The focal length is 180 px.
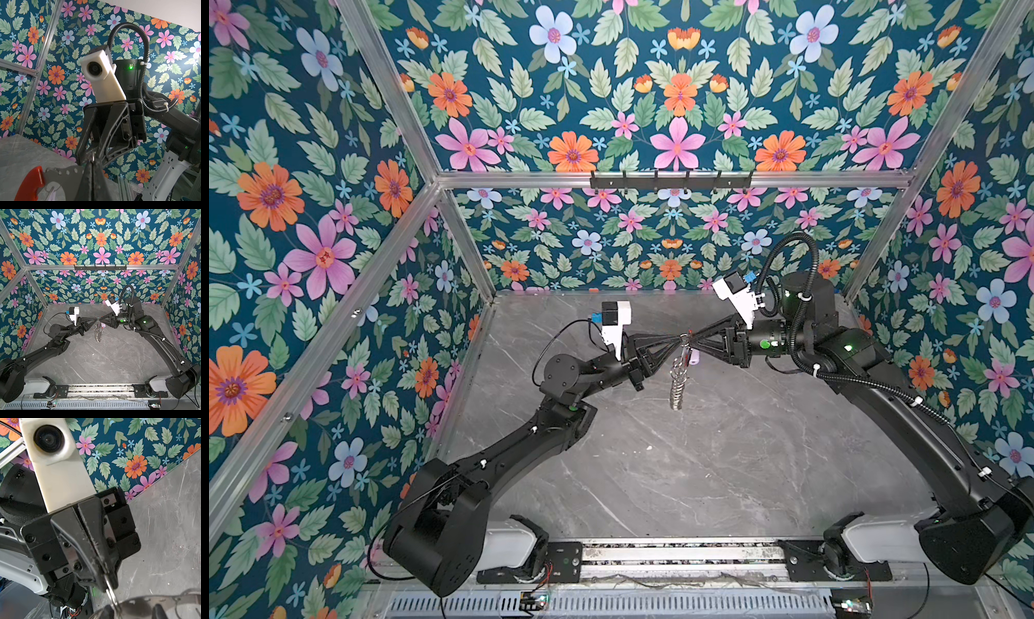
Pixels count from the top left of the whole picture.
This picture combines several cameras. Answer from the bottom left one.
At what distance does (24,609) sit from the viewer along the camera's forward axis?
0.744 metres

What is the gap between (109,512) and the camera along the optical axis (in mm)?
186

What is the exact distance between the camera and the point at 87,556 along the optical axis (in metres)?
0.117

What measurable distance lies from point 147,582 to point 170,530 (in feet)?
0.546

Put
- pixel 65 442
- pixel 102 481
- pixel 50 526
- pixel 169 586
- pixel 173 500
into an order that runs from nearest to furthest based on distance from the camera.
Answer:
pixel 65 442, pixel 50 526, pixel 169 586, pixel 173 500, pixel 102 481

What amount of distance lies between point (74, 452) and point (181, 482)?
1.891 ft

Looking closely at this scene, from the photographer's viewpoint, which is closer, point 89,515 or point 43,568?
point 89,515

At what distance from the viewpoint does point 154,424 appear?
2.150 ft

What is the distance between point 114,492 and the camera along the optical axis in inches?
7.60

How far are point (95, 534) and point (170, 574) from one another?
1.344 ft

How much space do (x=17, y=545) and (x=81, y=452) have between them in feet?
1.489

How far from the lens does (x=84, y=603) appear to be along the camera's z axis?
57.7 cm

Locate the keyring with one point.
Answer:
[180,613]

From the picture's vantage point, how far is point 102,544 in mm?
120

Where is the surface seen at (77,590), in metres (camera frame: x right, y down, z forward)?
(-0.062, 0.200, 0.563)

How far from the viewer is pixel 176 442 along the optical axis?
710 mm

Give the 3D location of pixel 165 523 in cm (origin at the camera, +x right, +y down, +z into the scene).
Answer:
(21.8, 1.5, 56.9)

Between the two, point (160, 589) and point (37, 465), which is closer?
point (37, 465)
